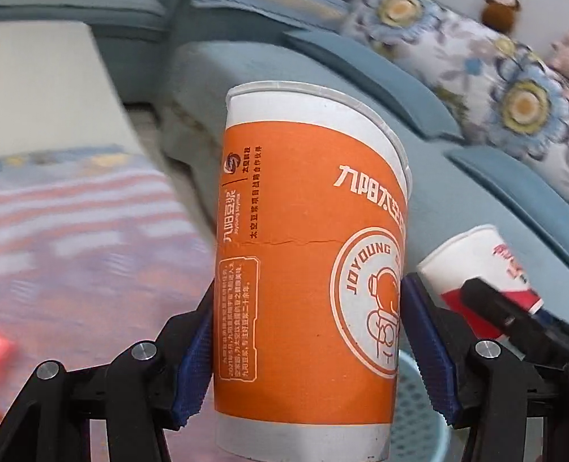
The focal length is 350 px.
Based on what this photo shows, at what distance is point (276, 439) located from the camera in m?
0.080

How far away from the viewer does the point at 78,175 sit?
0.362 m

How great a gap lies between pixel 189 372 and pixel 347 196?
0.063 m

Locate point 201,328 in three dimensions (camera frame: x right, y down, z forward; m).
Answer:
(-0.023, 0.027, 0.092)

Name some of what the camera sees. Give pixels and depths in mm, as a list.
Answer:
- striped rug (35, 246): 274 mm

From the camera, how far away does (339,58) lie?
96.4 cm

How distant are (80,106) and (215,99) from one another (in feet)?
1.409

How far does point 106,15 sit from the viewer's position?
2.789 ft

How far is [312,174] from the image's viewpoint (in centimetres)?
9.6

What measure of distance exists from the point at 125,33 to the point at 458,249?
1.185 metres

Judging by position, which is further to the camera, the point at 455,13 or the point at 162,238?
the point at 455,13

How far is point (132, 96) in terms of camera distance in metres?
1.157

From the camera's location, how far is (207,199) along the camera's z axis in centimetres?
94.8

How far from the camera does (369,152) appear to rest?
0.340ft

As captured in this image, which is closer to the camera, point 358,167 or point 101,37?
point 358,167

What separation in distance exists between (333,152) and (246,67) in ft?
2.672

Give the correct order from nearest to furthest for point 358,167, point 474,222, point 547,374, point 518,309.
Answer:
point 547,374
point 358,167
point 518,309
point 474,222

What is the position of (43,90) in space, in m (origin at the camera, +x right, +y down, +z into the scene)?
(-0.425, -0.226, 0.461)
